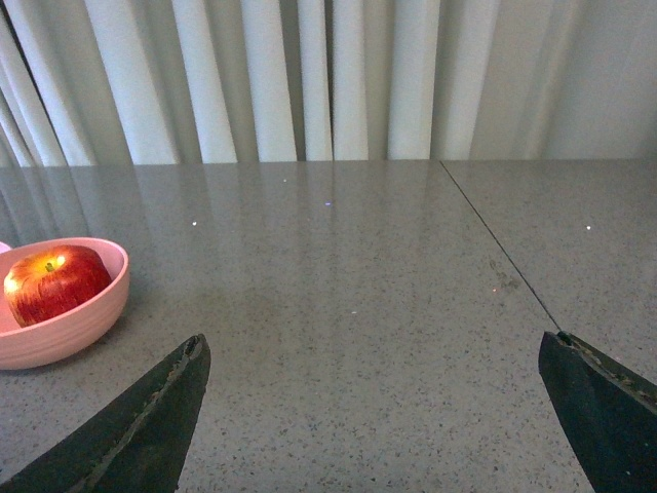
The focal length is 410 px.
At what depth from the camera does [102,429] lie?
0.220ft

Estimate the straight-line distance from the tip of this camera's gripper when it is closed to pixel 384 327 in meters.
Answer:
0.244

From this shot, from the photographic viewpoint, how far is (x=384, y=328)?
337 mm

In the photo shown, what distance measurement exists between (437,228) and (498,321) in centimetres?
17.4

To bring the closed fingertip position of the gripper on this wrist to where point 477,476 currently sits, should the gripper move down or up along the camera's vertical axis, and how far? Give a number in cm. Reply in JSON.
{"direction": "down", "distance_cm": 10.3}

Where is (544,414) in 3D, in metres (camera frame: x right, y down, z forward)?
(0.139, 0.105, 0.261)

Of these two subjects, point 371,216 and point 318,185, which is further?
point 318,185

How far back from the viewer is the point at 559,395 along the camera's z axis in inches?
3.64

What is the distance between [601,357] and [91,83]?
807mm

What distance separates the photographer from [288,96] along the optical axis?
2.226 feet

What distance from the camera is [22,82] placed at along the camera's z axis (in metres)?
0.647

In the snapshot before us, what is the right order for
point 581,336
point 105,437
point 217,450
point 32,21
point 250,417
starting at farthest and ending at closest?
point 32,21 → point 581,336 → point 250,417 → point 217,450 → point 105,437

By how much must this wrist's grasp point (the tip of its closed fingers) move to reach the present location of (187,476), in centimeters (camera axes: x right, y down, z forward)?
(-8.8, 10.5, 12.9)

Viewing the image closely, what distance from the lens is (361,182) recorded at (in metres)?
0.625

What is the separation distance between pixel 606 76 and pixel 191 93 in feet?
2.237

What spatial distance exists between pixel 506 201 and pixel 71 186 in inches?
25.63

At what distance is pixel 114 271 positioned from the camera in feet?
1.121

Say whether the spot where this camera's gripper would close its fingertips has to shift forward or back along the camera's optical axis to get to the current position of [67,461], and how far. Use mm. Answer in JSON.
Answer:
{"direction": "back", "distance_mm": 39}

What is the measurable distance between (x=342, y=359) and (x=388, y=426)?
0.211ft

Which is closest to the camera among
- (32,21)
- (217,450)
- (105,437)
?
(105,437)

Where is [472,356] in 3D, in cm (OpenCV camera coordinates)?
(10.8, 7.9, 30.6)

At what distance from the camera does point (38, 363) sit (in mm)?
275

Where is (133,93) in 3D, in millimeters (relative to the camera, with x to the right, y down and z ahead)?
(-319, -257, 663)

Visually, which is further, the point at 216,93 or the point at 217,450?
the point at 216,93

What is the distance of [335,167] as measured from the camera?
2.225 feet

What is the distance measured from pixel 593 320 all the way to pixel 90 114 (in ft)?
2.597

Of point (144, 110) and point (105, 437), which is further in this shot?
point (144, 110)
